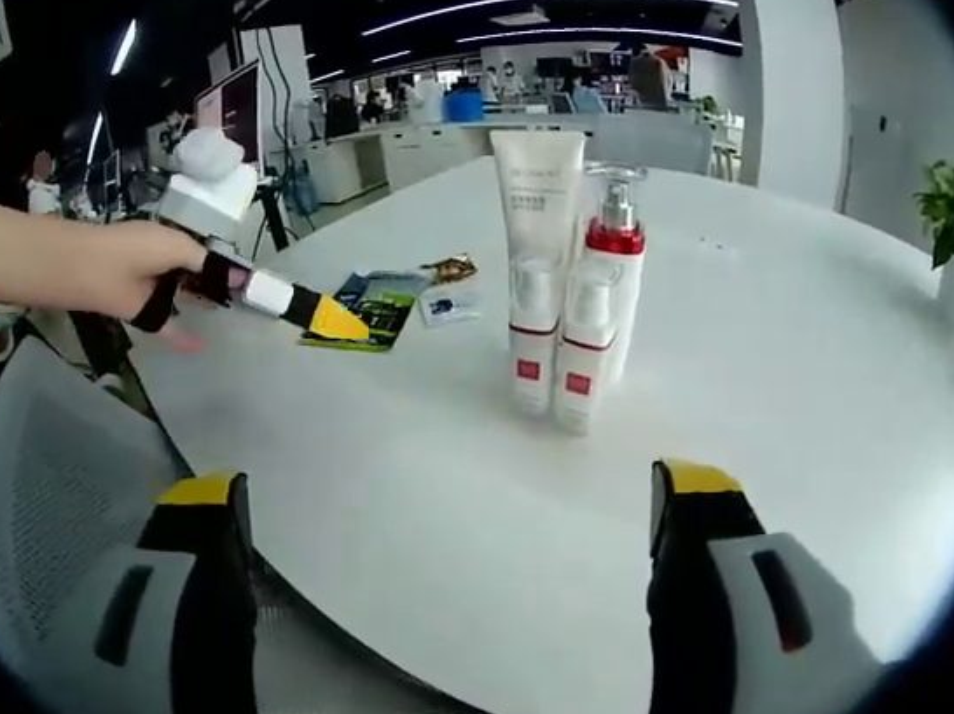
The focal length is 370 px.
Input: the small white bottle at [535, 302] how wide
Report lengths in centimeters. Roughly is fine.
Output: 3
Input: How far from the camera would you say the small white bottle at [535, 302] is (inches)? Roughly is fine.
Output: 8
